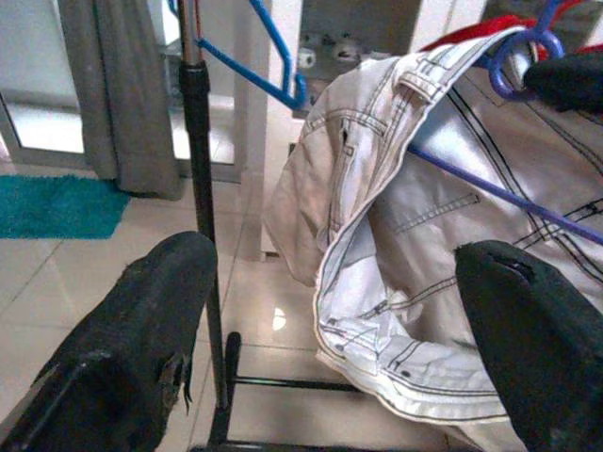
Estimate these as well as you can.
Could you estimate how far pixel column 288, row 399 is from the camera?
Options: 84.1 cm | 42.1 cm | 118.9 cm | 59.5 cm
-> 84.1 cm
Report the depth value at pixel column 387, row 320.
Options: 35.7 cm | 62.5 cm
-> 35.7 cm
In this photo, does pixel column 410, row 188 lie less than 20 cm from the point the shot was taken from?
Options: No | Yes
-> No
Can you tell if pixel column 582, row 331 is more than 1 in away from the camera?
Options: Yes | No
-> Yes
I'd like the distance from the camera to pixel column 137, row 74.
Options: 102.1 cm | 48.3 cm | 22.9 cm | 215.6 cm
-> 102.1 cm
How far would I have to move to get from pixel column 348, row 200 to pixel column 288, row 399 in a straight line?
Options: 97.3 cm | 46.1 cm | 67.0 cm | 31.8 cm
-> 67.0 cm
